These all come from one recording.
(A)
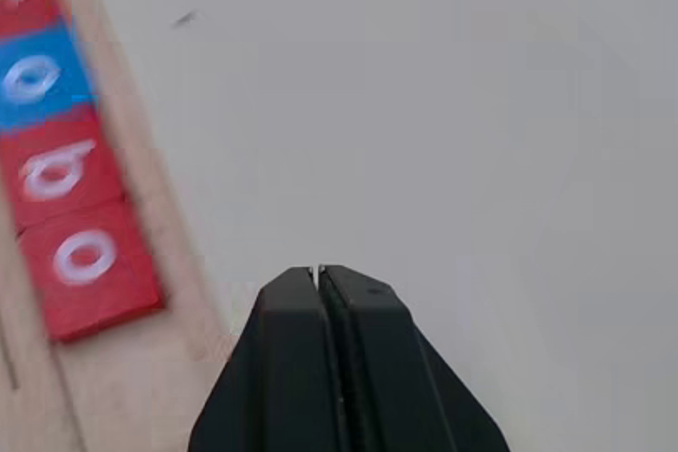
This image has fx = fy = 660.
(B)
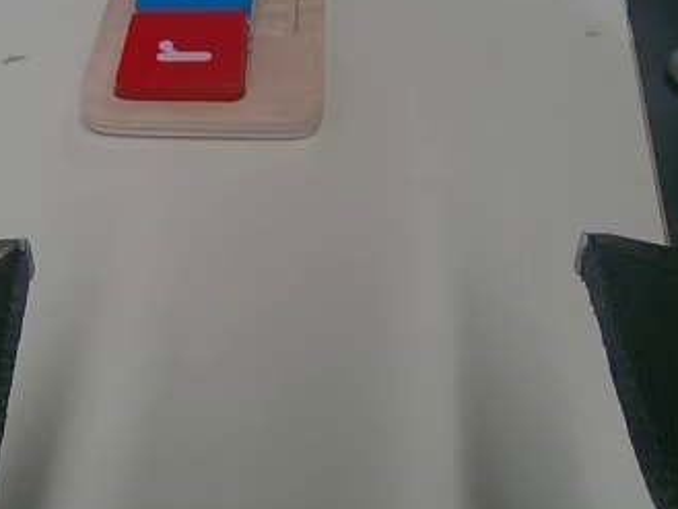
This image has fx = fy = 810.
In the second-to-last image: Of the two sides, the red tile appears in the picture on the left.
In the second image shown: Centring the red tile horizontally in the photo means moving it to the right.
